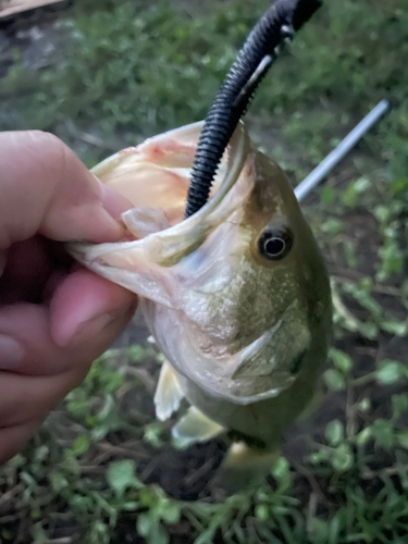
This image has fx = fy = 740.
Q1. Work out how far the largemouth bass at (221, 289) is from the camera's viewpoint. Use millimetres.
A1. It's roughly 246 mm from the lens.

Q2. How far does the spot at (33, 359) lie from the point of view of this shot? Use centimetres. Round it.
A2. Around 25 cm.

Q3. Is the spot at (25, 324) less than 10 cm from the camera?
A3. No

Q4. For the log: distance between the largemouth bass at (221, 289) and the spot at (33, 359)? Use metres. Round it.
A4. Somewhere around 0.07 m.

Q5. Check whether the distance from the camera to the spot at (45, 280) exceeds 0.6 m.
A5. No

